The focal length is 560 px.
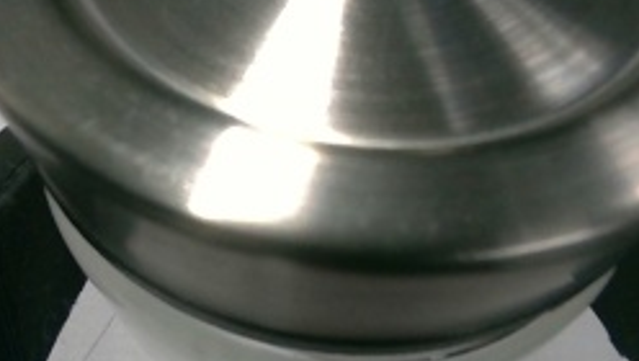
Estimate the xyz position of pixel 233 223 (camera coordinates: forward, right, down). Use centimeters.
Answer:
(5.5, -0.9, 0.4)

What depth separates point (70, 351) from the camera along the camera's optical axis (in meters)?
0.168

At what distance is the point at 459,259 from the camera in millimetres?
55

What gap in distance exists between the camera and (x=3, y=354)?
0.076m

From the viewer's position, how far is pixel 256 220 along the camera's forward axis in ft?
0.182

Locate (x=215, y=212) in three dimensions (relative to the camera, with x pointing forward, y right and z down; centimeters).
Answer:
(5.5, -1.0, 0.3)

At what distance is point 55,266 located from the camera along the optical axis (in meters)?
0.085

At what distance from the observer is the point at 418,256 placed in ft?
0.181

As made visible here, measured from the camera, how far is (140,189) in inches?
2.21

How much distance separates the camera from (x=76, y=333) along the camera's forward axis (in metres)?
0.171

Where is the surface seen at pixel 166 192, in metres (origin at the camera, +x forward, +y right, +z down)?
(0.056, -0.016, 0.001)

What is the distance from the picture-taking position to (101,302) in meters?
0.177
